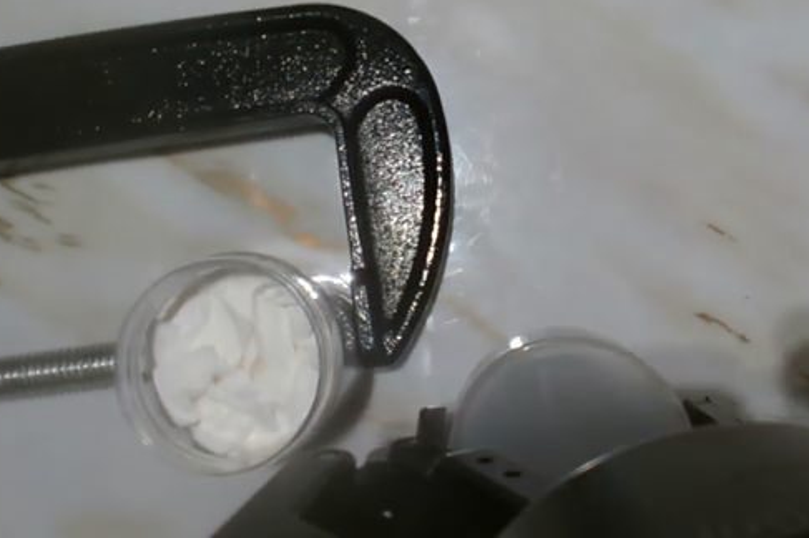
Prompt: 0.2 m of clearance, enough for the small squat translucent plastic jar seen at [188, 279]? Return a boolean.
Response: True

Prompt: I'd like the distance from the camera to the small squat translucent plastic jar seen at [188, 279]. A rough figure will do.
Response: 0.24 m.

